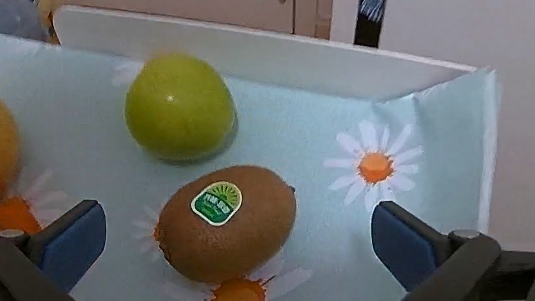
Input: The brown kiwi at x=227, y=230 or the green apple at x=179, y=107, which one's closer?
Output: brown kiwi
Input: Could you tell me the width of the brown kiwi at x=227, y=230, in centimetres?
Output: 6.5
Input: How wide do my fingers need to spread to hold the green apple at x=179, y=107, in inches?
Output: 2.2
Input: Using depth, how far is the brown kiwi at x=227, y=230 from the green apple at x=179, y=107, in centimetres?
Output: 6.7
